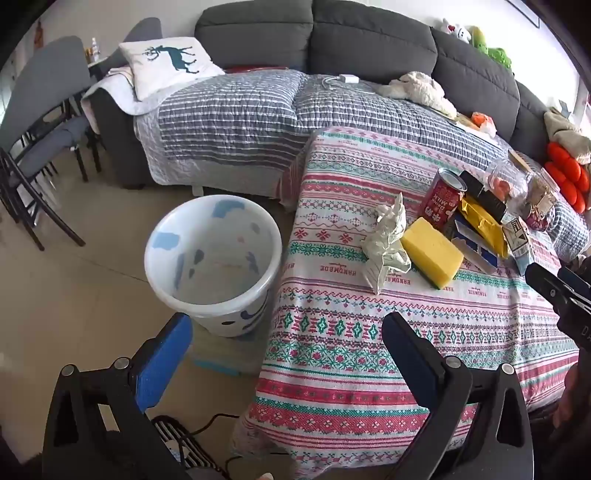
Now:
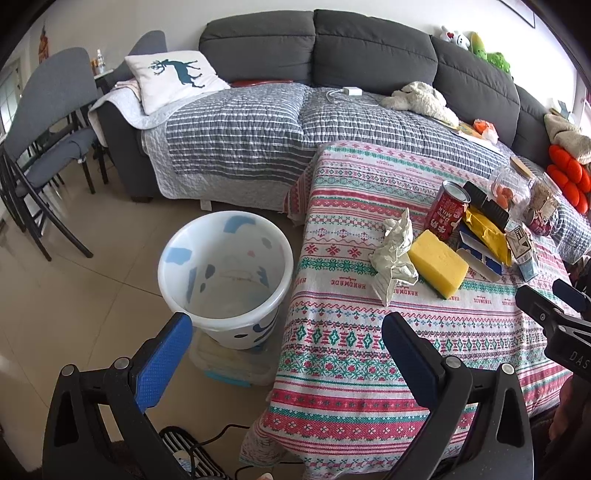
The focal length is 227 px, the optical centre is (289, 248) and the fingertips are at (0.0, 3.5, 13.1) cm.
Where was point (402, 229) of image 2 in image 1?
[394, 215]
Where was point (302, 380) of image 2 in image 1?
[288, 369]
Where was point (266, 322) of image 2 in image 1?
[254, 308]
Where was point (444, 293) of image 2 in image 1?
[438, 283]
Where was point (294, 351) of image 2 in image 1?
[280, 339]
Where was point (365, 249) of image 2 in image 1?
[357, 235]
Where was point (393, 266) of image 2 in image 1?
[385, 253]
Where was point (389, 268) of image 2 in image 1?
[381, 255]
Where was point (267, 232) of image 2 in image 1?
[256, 217]
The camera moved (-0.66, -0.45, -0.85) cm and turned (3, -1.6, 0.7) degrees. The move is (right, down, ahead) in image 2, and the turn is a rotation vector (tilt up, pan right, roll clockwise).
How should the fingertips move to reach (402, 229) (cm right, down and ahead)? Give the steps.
Match in image 1: (394, 215)
Lens distortion: small
Corrected for the turn = (394, 215) rotated by (-3, 1.6, -0.7) degrees = (401, 225)
Shift in y = 225 - 229 = -4 px, too small to triangulate
Estimated depth ≈ 21.5 cm
Right of the camera ≈ 11.7 cm
Down from the camera ≈ -2.0 cm
From the fingertips = (right, down, depth) - fingertips = (11.7, -2.0, 21.5) - (0.0, 3.5, 13.1) = (11.7, -5.5, 8.4) cm
Would closing now pinch that exact spot? no
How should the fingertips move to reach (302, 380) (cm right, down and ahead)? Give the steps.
Match in image 1: (288, 369)
Lens distortion: too large to triangulate
Estimated depth ≈ 18.6 cm
Right of the camera ≈ 1.2 cm
Down from the camera ≈ 12.3 cm
From the fingertips = (right, down, depth) - fingertips = (1.2, 12.3, 18.6) - (0.0, 3.5, 13.1) = (1.2, 8.8, 5.5) cm
Would closing now pinch that exact spot? no
